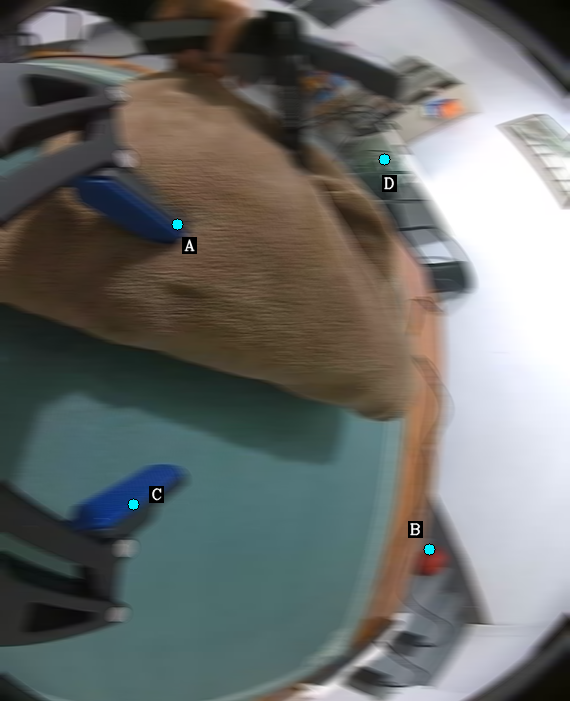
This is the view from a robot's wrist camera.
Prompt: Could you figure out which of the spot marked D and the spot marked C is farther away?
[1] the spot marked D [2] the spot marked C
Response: [1]

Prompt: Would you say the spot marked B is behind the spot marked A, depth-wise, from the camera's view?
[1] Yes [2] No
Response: [1]

